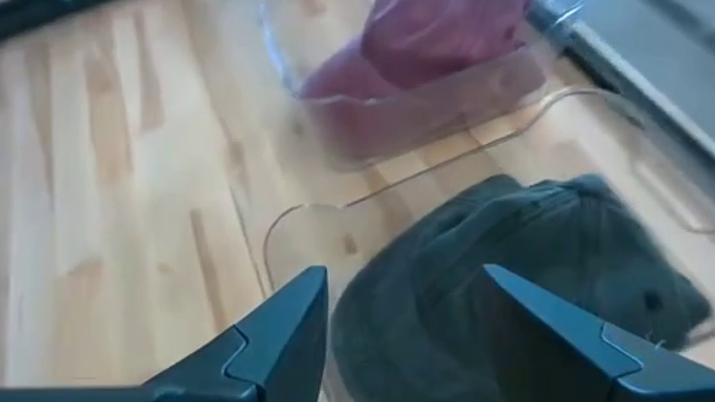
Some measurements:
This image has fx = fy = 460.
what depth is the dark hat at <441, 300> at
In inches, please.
10.9 inches.
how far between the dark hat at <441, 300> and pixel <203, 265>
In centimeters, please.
Somewhere around 22.7 centimeters.
